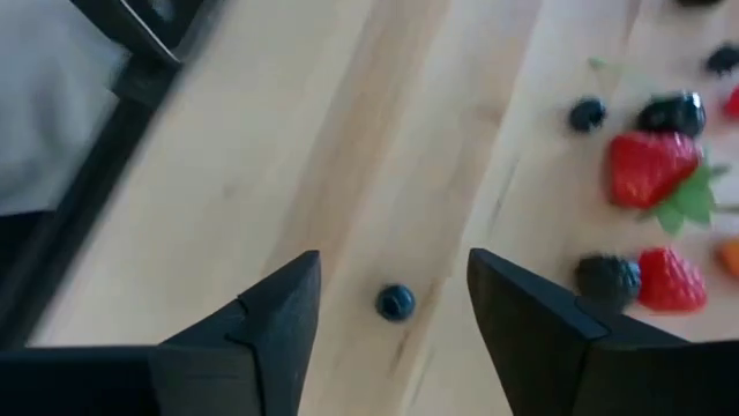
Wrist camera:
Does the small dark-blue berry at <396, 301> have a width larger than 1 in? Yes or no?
no
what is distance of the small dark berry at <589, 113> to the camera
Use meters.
0.166
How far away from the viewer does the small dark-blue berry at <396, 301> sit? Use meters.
0.150
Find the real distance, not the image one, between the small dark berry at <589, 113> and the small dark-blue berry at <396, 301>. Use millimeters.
118
